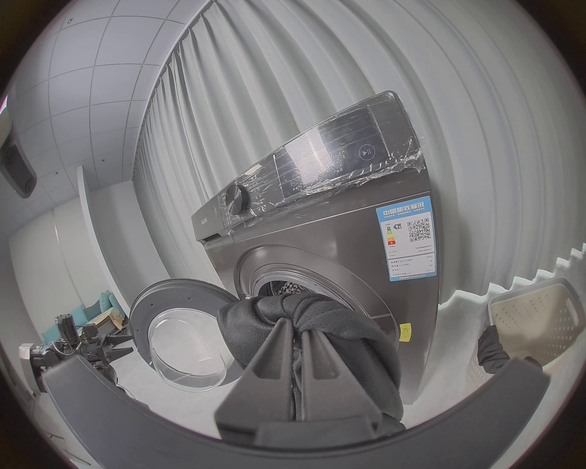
Relative to the camera, the surface at column 345, row 246 sits at a depth of 225 mm.
Depth comparison of the surface at column 186, row 209 and the surface at column 332, row 287: the farther is the surface at column 186, row 209.
The estimated depth of the surface at column 389, row 99 from the camera is 128 mm.
Of the surface at column 364, row 182 and the surface at column 172, row 339, the more distant from the viewpoint is the surface at column 172, row 339.
Measured from the camera, the surface at column 347, row 243 is 222 mm away.
The vector from the surface at column 345, row 246 to the surface at column 186, row 209 has a length of 1751 mm.
A straight line from the surface at column 347, row 243 to the surface at column 389, row 99 would be 192 mm long.
